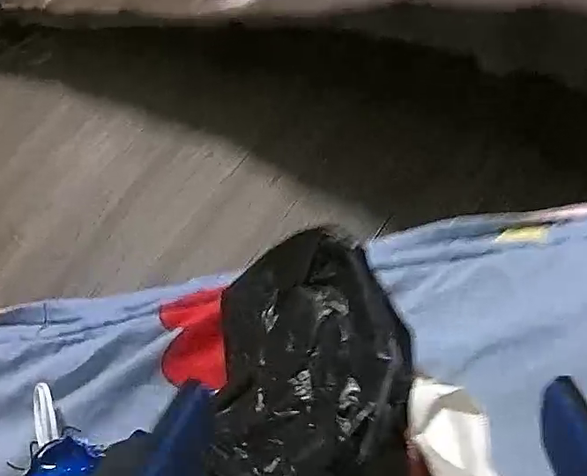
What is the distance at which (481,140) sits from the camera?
623 millimetres

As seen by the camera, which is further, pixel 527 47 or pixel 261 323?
pixel 527 47

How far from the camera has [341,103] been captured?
2.422 ft

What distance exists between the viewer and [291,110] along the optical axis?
30.20 inches

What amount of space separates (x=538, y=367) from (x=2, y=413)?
324 millimetres

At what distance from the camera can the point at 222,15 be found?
0.61 m

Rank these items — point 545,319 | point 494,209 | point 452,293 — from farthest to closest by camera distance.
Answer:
point 494,209, point 452,293, point 545,319

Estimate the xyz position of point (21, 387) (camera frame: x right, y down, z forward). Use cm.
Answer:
(-18.0, 9.4, 31.2)

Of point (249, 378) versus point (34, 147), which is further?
point (34, 147)

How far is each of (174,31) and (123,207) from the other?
0.46 metres

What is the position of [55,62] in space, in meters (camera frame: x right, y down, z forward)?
(-0.594, -0.427, 1.193)

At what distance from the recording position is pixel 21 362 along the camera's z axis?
1.059 feet

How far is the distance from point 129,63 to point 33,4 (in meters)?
0.30

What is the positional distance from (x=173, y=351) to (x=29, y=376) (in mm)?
113

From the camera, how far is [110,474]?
0.275 feet

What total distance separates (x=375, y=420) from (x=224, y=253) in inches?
19.97

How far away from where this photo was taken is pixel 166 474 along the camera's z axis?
8.9 cm

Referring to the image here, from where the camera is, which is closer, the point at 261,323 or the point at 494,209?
the point at 261,323

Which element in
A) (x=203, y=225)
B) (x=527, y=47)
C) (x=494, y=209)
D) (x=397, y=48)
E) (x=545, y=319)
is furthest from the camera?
(x=397, y=48)

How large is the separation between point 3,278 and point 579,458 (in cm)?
87.8

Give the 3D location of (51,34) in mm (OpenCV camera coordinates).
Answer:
(-687, -557, 1324)

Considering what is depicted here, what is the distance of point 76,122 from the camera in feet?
3.20

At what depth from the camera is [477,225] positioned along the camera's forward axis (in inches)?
10.84
